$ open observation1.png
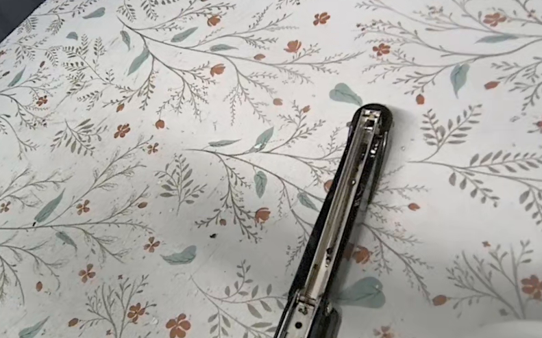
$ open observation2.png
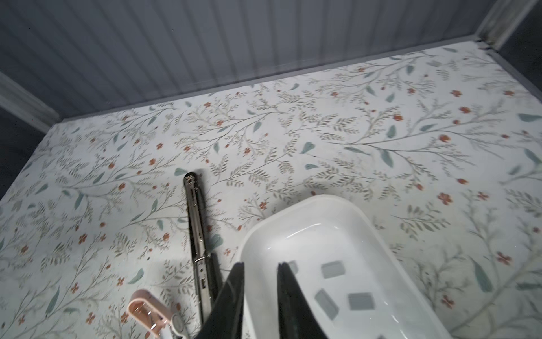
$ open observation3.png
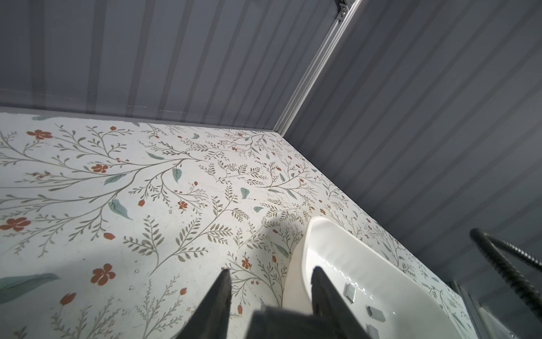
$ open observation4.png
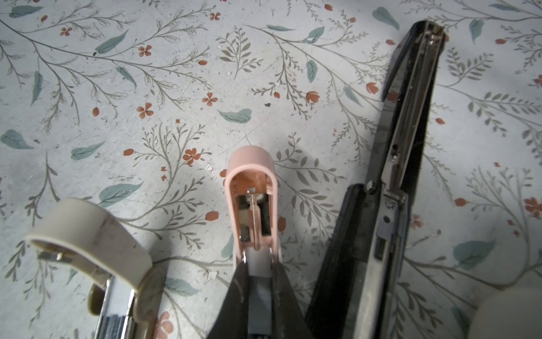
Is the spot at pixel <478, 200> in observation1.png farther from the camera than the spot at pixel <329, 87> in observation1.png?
No.

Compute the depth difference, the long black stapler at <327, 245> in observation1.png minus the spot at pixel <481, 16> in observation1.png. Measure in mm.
-110

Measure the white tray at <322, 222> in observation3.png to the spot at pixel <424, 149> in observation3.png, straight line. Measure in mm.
477

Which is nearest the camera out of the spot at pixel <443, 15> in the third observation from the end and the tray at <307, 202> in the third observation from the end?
tray at <307, 202> in the third observation from the end

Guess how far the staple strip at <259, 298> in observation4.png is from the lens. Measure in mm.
86

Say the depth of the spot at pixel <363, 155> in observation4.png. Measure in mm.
148

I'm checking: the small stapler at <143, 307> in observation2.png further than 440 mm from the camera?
No.

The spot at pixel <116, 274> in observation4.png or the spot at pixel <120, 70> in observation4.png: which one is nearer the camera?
spot at pixel <116, 274> in observation4.png

